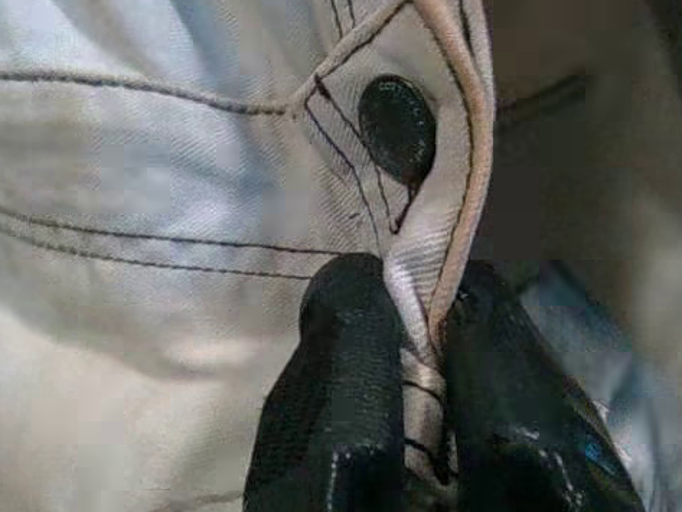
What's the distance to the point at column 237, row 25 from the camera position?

10 cm

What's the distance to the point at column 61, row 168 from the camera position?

11 cm

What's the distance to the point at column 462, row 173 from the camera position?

7 cm

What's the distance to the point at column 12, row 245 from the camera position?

13 cm

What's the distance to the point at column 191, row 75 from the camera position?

11 cm

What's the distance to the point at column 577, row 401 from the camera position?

6 cm

